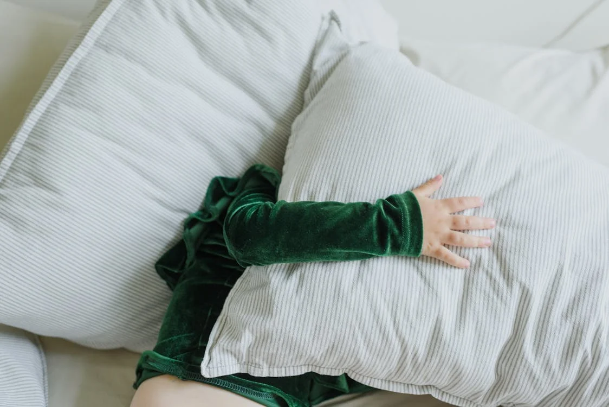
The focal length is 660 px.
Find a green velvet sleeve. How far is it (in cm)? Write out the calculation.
Position in the image: (319, 229)
Edges: (224, 229), (421, 229)
Size in pixels = 421 − 224 = 197 px
Real size ≈ 22.0 cm
Depth = focal length × real size / size in pixels = 660 × 22.0 / 197 = 73.7 cm
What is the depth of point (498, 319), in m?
0.714
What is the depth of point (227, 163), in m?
0.889
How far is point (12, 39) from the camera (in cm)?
96.1
